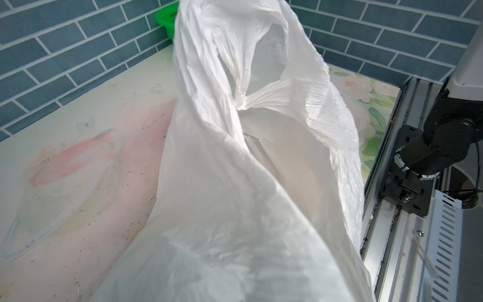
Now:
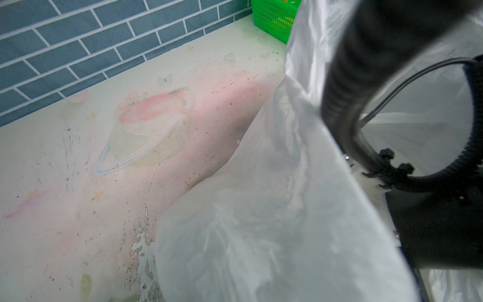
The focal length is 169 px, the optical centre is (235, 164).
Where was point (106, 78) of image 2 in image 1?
[8, 135]
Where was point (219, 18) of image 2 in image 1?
[141, 51]
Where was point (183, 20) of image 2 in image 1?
[98, 58]
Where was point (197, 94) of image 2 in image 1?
[126, 133]
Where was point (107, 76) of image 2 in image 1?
[10, 132]
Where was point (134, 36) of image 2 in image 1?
[38, 83]
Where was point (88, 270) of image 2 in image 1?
out of view
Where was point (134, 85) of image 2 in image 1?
[47, 138]
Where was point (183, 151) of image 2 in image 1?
[116, 201]
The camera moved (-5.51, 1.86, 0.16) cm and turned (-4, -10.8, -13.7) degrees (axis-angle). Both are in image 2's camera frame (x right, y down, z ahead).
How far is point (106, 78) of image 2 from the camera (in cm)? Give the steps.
Match in image 1: (8, 135)
Lens distortion: small, but non-square pixels can throw off triangulation
Estimated depth ≈ 49.8 cm
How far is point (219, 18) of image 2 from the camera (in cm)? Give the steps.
Match in image 1: (141, 51)
Lens distortion: small, but non-square pixels can throw off triangulation
Estimated depth ≈ 59.5 cm
